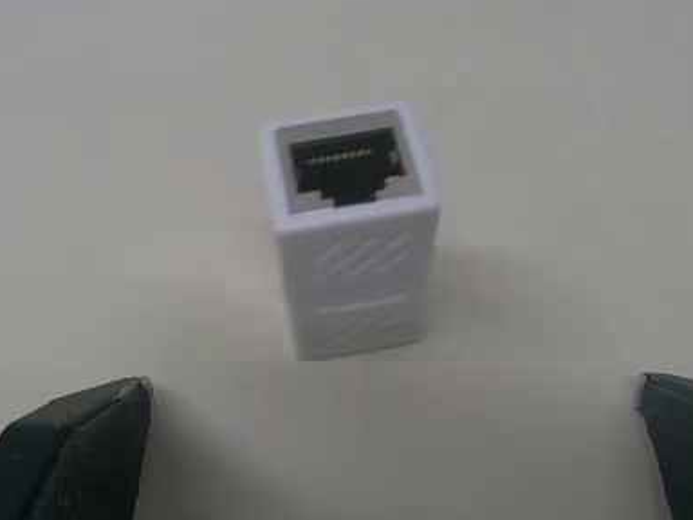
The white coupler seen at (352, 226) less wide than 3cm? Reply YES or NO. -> YES
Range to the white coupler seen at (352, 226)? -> Its depth is about 8.2cm.
